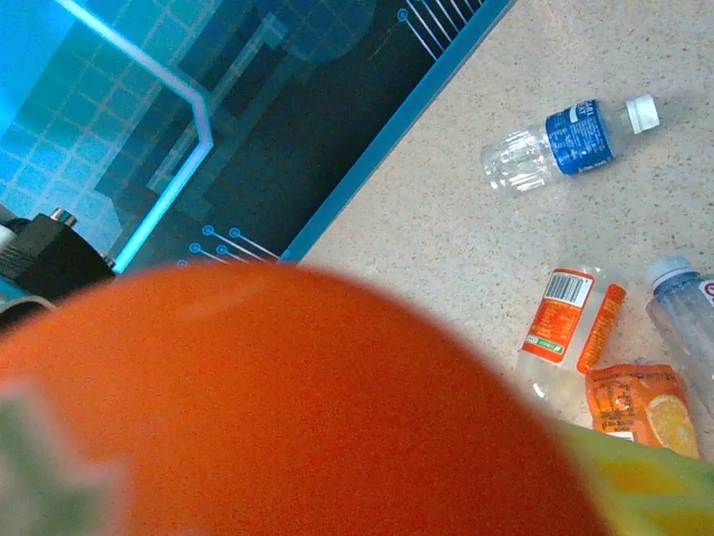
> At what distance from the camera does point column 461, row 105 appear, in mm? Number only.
620
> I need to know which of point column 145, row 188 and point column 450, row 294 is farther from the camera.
point column 145, row 188
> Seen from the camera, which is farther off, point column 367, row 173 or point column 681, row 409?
point column 367, row 173
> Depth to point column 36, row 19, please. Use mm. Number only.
481
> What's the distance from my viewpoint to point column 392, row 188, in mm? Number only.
645
